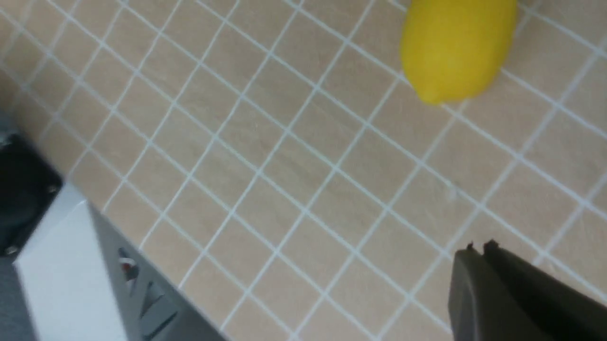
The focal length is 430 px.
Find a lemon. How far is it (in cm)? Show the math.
Location: (455, 47)
Endpoints: (400, 52), (508, 52)
Apparent size = 508 - 400 = 108 px
Actual size: about 6.4 cm
Distance = focal length * actual size / apparent size = 430 * 6.4 / 108 = 25.5 cm
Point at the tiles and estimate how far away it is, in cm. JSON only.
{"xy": [284, 166], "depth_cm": 34.1}
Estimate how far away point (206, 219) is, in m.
0.359
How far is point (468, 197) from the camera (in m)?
0.300
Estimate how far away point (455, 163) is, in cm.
30.4
